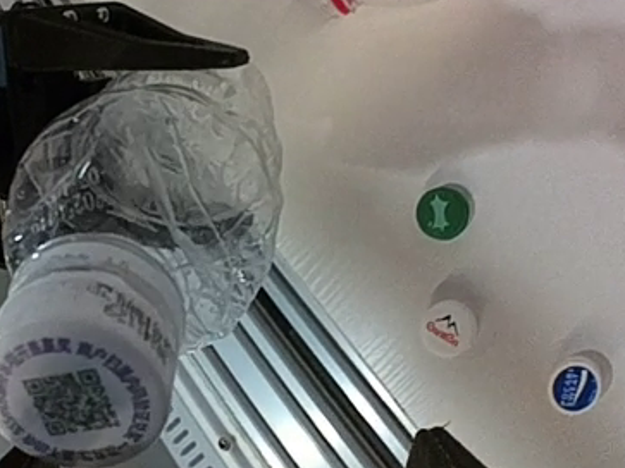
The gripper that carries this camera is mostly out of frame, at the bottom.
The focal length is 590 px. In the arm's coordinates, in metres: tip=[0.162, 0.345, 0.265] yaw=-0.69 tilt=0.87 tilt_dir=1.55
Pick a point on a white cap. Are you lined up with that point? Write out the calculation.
White cap: at (451, 326)
Spot straight below the gripper: (501, 330)
Offset right in the image ≈ -0.027 m
Offset up in the image ≈ 0.005 m
Image right, in the arm's axes = (cos(yaw), sin(yaw)) = (cos(-0.69), sin(-0.69)) = (0.771, -0.637)
Image up, in the arm's axes = (-sin(yaw), cos(yaw)) = (0.637, 0.771)
Move = offset right × image right + offset up × image up = -0.027 × (0.771, -0.637) + 0.005 × (0.637, 0.771) = (-0.018, 0.021) m
Goal = tip + move = (0.162, 0.345) + (-0.018, 0.021) = (0.144, 0.366) m
Length of the move = √((-0.018)² + 0.021²) = 0.028 m
Lined up (within 0.02 m)? 0.028 ≥ 0.02, so no
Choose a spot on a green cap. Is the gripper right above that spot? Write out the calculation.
Green cap: at (443, 214)
Spot straight below the gripper: (501, 330)
Offset right in the image ≈ -0.028 m
Offset up in the image ≈ 0.067 m
Image right, in the arm's axes = (cos(yaw), sin(yaw)) = (cos(-0.69), sin(-0.69)) = (0.771, -0.637)
Image up, in the arm's axes = (-sin(yaw), cos(yaw)) = (0.637, 0.771)
Move = offset right × image right + offset up × image up = -0.028 × (0.771, -0.637) + 0.067 × (0.637, 0.771) = (0.021, 0.069) m
Goal = tip + move = (0.162, 0.345) + (0.021, 0.069) = (0.183, 0.414) m
Length of the move = √(0.021² + 0.069²) = 0.072 m
Lined up (within 0.02 m)? 0.072 ≥ 0.02, so no
